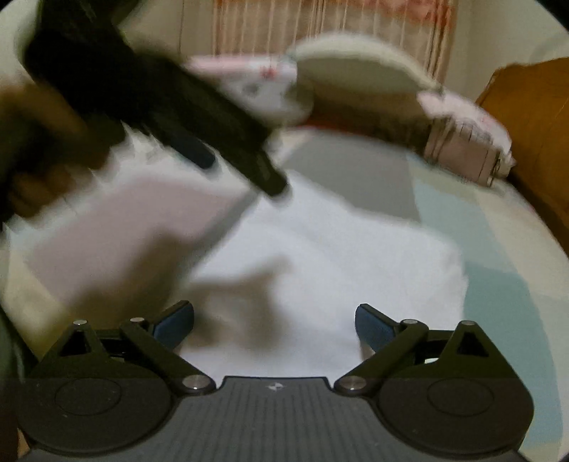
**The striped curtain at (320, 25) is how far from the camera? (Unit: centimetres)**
176 centimetres

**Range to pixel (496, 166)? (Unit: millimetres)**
499 millimetres

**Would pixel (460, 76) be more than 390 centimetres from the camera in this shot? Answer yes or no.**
No

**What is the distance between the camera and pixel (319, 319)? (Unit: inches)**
7 inches

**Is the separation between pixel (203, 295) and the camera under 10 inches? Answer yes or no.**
Yes

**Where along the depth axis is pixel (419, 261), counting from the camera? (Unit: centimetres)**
21 centimetres

